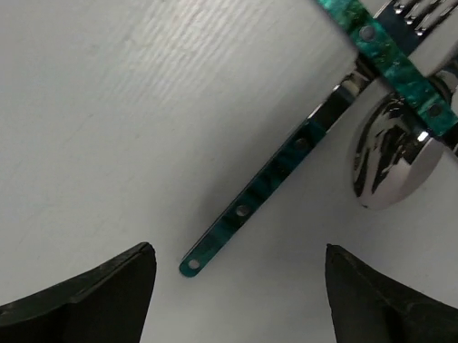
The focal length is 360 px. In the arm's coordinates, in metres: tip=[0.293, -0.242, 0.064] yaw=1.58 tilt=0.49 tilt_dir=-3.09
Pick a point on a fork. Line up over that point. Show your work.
Fork: pixel (404, 20)
Spot straight below the gripper: (244, 210)
Error right in the image ≈ 0.071 m
Error up in the image ≈ 0.090 m
Image right, in the arm's axes = (cos(yaw), sin(yaw)) = (cos(1.58), sin(1.58)) = (-0.009, 1.000)
Image up, in the arm's axes = (-sin(yaw), cos(yaw)) = (-1.000, -0.009)
Move = error right · image right + error up · image up = 0.071 · (-0.009, 1.000) + 0.090 · (-1.000, -0.009) = (-0.091, 0.070) m
Target = tip + move = (0.293, -0.242) + (-0.091, 0.070) = (0.202, -0.172) m
Distance to move = √((-0.091)² + 0.070²) = 0.115 m
Lined up before the move (within 0.02 m)? 0.115 ≥ 0.02, so no
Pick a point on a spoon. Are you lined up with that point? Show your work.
Spoon: pixel (398, 154)
Spot straight below the gripper: (244, 210)
Error right in the image ≈ 0.071 m
Error up in the image ≈ 0.034 m
Image right, in the arm's axes = (cos(yaw), sin(yaw)) = (cos(1.58), sin(1.58)) = (-0.009, 1.000)
Image up, in the arm's axes = (-sin(yaw), cos(yaw)) = (-1.000, -0.009)
Move = error right · image right + error up · image up = 0.071 · (-0.009, 1.000) + 0.034 · (-1.000, -0.009) = (-0.035, 0.071) m
Target = tip + move = (0.293, -0.242) + (-0.035, 0.071) = (0.258, -0.171) m
Distance to move = √((-0.035)² + 0.071²) = 0.079 m
Lined up (within 0.02 m)? 0.079 ≥ 0.02, so no
